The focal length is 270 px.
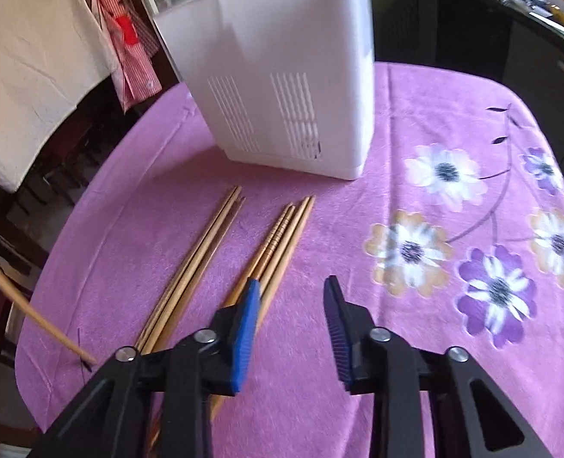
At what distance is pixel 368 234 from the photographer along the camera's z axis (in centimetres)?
17.9

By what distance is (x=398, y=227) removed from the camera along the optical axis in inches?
6.89

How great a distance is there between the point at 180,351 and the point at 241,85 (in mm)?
162

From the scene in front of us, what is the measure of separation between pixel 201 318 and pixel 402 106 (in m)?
0.281

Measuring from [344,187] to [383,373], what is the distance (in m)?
0.161

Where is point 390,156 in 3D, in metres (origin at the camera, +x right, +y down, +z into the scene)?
(0.094, -0.063, 0.211)

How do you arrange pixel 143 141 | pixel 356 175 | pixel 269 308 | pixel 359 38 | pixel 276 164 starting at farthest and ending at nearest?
pixel 143 141 > pixel 276 164 > pixel 356 175 > pixel 269 308 > pixel 359 38

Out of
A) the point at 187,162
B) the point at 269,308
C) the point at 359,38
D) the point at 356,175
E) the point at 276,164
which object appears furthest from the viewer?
the point at 187,162

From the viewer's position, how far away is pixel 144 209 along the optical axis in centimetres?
24.9

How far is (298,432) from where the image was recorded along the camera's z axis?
0.120 metres

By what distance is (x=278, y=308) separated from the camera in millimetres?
166

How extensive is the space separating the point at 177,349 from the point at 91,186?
0.359 metres

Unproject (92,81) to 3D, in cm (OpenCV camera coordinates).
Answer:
(-86.9, -66.2, 83.0)

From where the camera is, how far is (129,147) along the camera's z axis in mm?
336

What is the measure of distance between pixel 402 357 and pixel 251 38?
0.167 m

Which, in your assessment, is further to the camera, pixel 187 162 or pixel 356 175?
pixel 187 162

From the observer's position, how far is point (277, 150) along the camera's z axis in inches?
8.22

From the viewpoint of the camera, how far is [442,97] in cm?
24.4

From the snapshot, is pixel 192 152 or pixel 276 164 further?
pixel 192 152

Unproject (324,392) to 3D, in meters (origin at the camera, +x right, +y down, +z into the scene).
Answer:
(0.024, 0.095, 0.131)

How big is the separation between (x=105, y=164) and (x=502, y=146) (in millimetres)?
514

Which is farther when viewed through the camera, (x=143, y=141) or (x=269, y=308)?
(x=143, y=141)

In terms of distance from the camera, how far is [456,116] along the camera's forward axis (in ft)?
0.730
